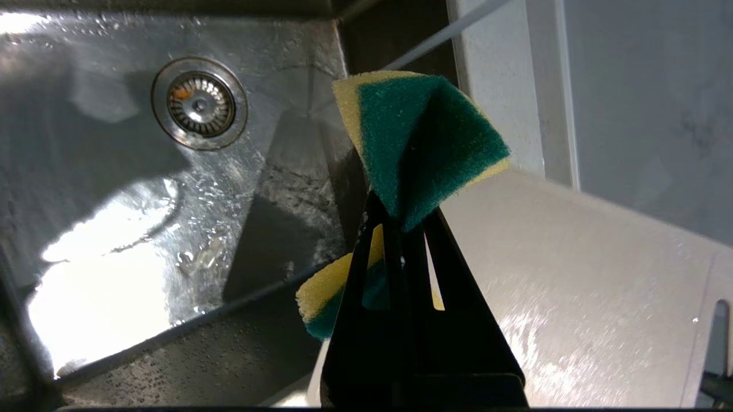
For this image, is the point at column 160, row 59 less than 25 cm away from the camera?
No.

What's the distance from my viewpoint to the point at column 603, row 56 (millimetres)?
About 510 mm.

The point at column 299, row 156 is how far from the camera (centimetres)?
About 58.1 cm.

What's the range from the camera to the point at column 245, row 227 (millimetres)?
About 528 mm.

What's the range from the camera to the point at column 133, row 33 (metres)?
About 0.434 m.

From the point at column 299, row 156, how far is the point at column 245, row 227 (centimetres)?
About 13.8 cm.

